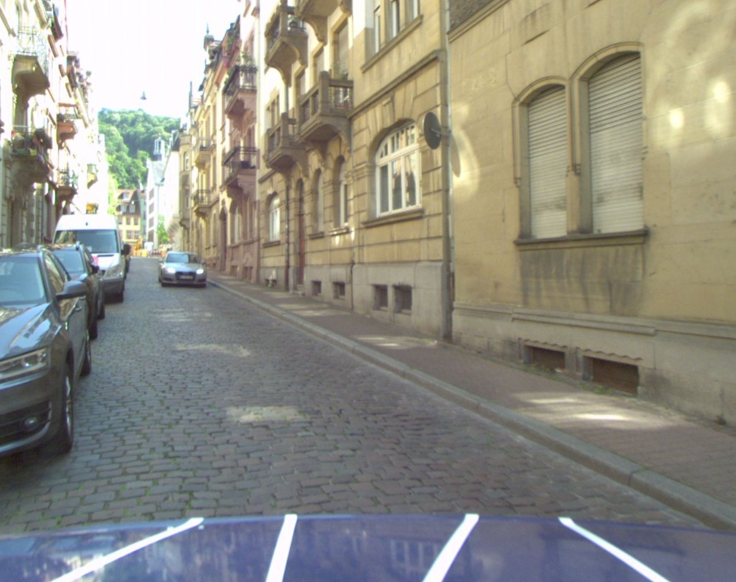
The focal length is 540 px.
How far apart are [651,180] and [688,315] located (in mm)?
1301

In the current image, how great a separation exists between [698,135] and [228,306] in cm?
1235

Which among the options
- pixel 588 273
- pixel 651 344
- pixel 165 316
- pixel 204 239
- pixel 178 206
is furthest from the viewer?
pixel 178 206

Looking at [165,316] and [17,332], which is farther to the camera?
[165,316]

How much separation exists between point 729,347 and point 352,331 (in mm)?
6205

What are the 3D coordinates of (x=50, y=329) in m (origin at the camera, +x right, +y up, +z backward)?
(-2.66, -0.32, -4.16)

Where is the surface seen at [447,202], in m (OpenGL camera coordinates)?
(1.22, 1.45, -8.90)

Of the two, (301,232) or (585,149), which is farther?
(301,232)

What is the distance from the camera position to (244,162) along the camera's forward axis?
23662 millimetres

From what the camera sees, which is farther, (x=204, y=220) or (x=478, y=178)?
(x=204, y=220)

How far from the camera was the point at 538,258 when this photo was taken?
23.0 ft

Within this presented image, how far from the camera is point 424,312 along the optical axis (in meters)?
9.50

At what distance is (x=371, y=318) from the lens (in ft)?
37.6

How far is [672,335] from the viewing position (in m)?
5.50

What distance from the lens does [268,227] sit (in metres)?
20.5

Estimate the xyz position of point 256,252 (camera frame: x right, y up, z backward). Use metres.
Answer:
(-4.75, 1.60, -21.64)

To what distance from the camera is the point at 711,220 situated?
511 centimetres

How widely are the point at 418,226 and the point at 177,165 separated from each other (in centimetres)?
5323

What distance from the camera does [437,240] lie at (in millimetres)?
9083

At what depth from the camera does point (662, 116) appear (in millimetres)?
5422

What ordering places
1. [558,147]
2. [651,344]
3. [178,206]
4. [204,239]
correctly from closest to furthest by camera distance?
[651,344] < [558,147] < [204,239] < [178,206]

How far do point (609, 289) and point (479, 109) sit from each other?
3.36m

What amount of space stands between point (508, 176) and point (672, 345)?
9.71 feet
